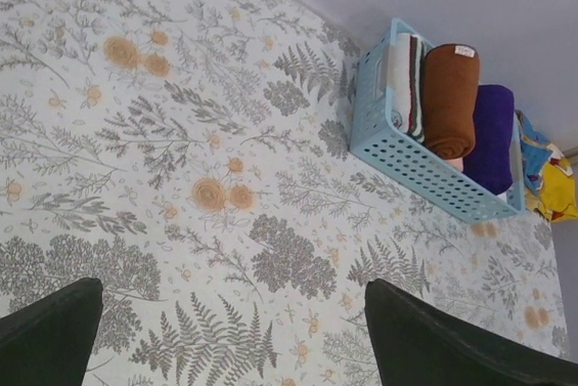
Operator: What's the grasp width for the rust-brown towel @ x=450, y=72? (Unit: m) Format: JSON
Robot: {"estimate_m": 0.066}
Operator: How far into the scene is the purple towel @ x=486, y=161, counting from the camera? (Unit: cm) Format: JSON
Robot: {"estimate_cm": 61.9}
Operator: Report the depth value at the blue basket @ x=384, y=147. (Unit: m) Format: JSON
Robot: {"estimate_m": 0.590}
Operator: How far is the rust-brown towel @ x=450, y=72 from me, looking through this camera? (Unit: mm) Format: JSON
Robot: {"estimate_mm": 583}
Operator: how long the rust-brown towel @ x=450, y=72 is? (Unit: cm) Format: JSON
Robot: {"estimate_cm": 15.9}
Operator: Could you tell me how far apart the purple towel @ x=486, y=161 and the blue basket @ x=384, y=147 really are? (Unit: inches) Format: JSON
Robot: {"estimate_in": 6.3}
